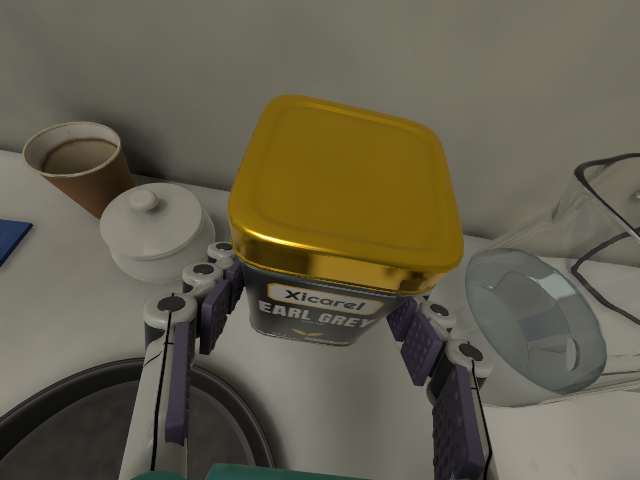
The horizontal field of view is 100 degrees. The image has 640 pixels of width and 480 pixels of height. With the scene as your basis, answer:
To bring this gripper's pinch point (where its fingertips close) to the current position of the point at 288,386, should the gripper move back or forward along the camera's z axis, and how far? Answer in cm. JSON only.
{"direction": "forward", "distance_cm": 9.1}

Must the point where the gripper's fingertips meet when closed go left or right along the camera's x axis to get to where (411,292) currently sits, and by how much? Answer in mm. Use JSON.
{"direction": "right", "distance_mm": 31}

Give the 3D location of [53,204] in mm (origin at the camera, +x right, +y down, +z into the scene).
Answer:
(-291, -39, 293)

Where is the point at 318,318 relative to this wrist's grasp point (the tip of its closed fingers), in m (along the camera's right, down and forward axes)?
(0.000, 0.019, -0.019)

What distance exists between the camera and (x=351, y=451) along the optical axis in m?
0.222

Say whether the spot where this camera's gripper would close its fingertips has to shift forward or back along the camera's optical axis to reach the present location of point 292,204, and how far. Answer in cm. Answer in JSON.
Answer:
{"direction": "back", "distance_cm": 6.6}

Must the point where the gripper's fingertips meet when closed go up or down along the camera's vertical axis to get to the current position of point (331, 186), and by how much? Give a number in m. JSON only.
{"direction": "up", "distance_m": 0.037}

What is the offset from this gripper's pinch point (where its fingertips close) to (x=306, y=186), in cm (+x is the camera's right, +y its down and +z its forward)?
(-0.4, -3.7, -6.1)

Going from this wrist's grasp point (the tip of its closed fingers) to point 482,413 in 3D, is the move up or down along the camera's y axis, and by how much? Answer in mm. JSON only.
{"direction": "down", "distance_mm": 27}

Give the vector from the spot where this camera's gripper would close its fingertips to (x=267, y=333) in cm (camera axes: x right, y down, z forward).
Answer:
(-3.2, 3.9, 1.9)

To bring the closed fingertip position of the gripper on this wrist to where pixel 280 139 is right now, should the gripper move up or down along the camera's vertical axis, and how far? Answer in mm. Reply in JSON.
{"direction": "up", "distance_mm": 56}

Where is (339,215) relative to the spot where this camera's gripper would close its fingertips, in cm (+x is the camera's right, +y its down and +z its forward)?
(0.6, -2.7, -6.5)

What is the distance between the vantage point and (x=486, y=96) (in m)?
0.220

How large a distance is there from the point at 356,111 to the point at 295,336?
0.420 ft

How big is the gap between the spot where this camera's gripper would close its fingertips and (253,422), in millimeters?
139

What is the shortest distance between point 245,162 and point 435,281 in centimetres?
7.2

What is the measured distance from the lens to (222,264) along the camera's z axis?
0.115m

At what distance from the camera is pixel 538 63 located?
0.197 metres

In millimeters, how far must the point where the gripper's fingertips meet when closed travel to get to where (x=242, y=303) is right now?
152

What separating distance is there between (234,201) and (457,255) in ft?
0.226
